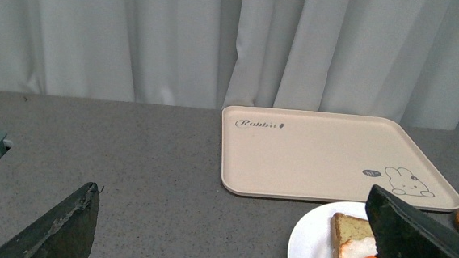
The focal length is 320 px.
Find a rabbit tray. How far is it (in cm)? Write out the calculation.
Location: (313, 150)
Endpoints: (221, 148), (434, 166)
Size in the image = sqrt((434 - 221)^2 + (166 - 148)^2) = 214 px
Physical size ≈ 38.4 cm
Distance from the camera = focal length * physical size / size in the image = 320 * 38.4 / 214 = 57.4 cm
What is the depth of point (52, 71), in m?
0.685
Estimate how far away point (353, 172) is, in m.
0.552
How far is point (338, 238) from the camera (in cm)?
39.2
